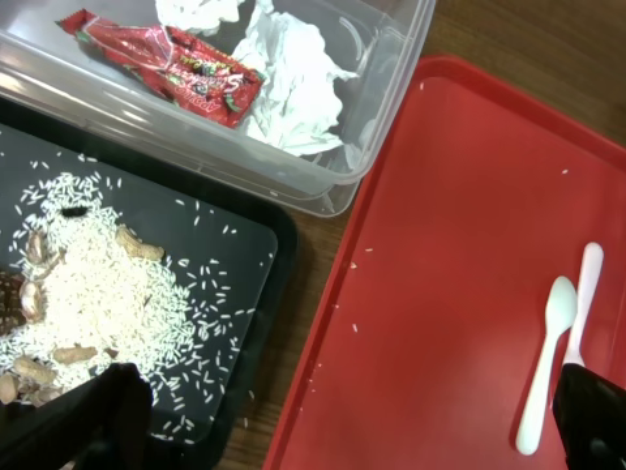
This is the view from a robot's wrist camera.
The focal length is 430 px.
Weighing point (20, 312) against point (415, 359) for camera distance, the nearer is point (20, 312).
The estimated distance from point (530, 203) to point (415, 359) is 7.1 inches.
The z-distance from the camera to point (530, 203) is 14.7 inches.
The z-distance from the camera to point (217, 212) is 12.7 inches.
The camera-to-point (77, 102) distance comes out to 11.9 inches.
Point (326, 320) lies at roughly 12.8 inches from the camera.
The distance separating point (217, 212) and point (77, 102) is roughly 4.6 inches.
